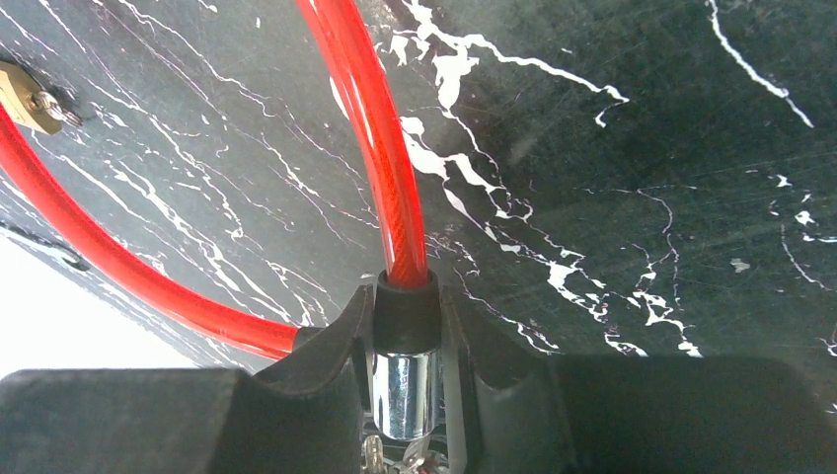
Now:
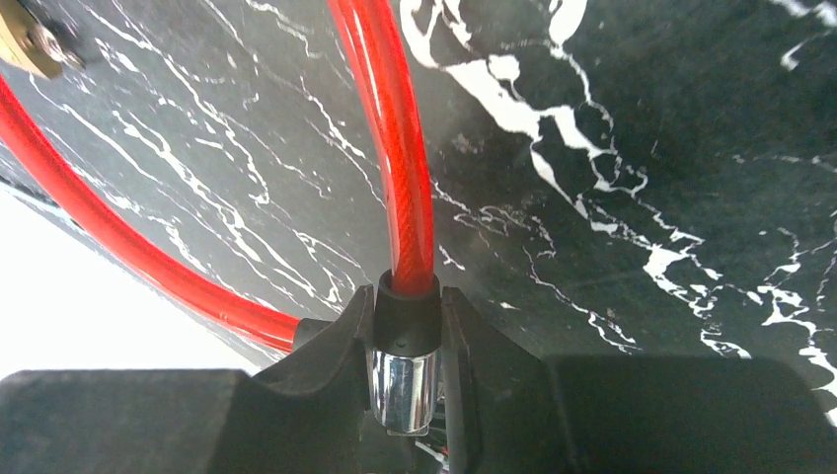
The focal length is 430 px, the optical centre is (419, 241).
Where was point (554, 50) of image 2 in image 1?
[445, 113]
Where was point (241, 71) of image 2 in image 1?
[213, 128]
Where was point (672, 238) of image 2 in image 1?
[562, 255]
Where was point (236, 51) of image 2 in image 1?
[208, 112]
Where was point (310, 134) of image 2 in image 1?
[273, 177]
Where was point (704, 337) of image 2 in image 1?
[608, 339]
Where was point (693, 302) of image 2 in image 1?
[591, 309]
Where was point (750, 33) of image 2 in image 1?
[570, 102]
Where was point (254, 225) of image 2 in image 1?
[231, 257]
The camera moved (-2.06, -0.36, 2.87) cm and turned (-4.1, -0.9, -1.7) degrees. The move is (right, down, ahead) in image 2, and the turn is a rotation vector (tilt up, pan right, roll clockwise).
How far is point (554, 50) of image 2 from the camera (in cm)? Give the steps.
Same point in image 1: (445, 113)
Lens distortion: small
With the camera's turn undone = (445, 113) rotated by (4.1, 0.9, 1.7) degrees = (457, 80)
Parallax in x = 457 − 554 = -97 px
Pixels from centre = 457 − 419 = 38 px
Depth = (focal length × move right − pixels from centre × move ahead) ÷ parallax = (430 × (-2.06) − 38 × 2.87) ÷ (-97) = (-885.8 − 109.06) ÷ (-97) = -994.86 ÷ (-97) = 10.3 cm
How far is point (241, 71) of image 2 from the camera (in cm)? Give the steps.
Same point in image 1: (213, 128)
Lens distortion: small
With the camera's turn undone = (213, 128) rotated by (4.1, 0.9, 1.7) degrees = (221, 89)
Parallax in x = 221 − 241 = -20 px
Pixels from centre = 221 − 419 = -198 px
Depth = (focal length × move right − pixels from centre × move ahead) ÷ parallax = (430 × (-2.06) − (-198) × 2.87) ÷ (-20) = (-885.8 − (-568.26)) ÷ (-20) = -317.54 ÷ (-20) = 15.9 cm
